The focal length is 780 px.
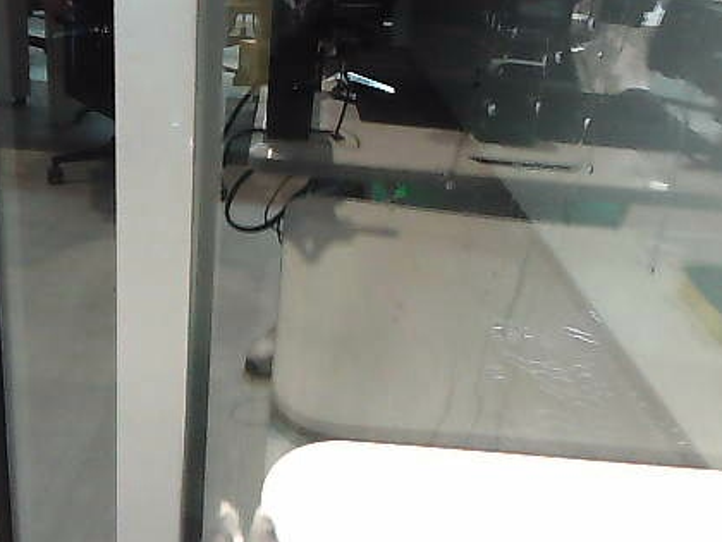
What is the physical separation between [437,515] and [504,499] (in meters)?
0.04

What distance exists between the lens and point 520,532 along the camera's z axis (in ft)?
1.43

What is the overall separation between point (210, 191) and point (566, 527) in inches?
10.47

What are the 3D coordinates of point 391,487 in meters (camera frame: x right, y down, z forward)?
(0.017, 0.123, 0.453)

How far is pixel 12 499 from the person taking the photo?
497mm

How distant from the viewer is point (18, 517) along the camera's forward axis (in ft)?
1.65

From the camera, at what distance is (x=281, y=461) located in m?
0.46

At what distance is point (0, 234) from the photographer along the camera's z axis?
1.397ft

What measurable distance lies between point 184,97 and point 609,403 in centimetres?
32.9

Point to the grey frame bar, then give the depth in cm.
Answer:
(162, 214), 36.5 cm

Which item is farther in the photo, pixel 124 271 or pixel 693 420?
pixel 693 420

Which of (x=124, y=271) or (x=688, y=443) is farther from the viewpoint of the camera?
(x=688, y=443)

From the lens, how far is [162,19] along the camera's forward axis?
32.8 centimetres

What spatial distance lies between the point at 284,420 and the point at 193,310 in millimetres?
130

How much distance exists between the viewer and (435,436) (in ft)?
1.67

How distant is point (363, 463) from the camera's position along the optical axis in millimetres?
468

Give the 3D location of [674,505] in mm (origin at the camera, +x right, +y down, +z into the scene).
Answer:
(183, 137, 478)
